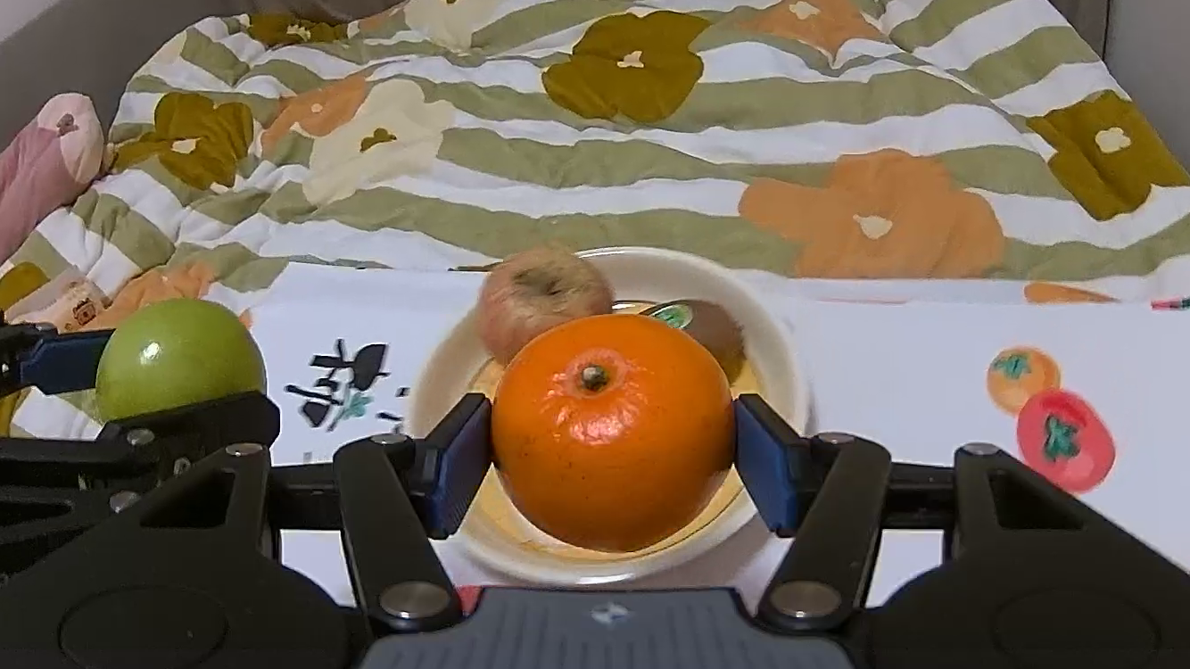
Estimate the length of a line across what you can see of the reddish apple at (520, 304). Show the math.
Physical size: about 6.8 cm
Opposite edges: (477, 327), (595, 266)
Size in pixels = sqrt((595 - 477)^2 + (327 - 266)^2) = 133 px
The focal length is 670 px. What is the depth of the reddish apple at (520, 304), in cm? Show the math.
Distance = focal length * physical size / size in pixels = 670 * 6.8 / 133 = 34.3 cm
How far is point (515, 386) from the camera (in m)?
0.132
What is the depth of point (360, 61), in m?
1.252
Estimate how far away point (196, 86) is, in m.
1.116
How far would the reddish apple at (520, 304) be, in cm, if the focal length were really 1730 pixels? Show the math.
Distance = focal length * physical size / size in pixels = 1730 * 6.8 / 133 = 88.5 cm
